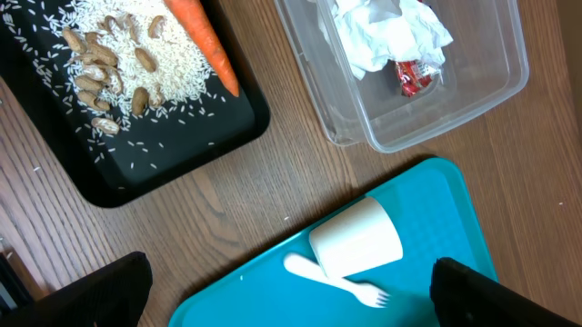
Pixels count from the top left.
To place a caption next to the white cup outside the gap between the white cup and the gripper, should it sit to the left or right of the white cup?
right
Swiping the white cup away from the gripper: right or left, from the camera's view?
right
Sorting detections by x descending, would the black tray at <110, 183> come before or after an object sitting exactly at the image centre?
after
